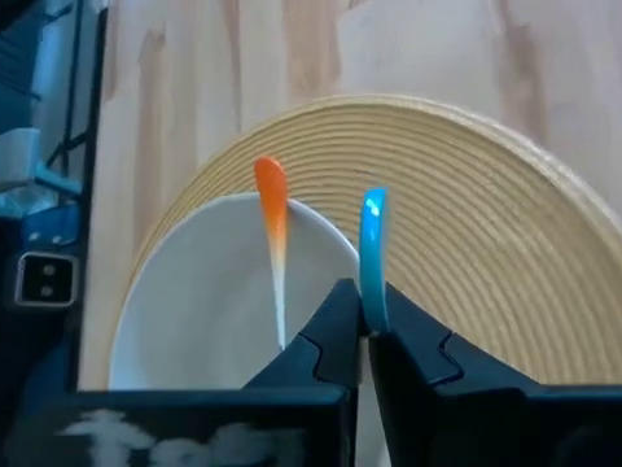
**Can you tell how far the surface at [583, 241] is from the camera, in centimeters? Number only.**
17.9

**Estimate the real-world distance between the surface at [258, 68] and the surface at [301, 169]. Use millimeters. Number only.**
101

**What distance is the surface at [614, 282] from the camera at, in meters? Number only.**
0.170

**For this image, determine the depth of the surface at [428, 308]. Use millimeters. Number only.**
212

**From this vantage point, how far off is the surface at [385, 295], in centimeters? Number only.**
9.4

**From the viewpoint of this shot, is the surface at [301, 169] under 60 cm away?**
yes

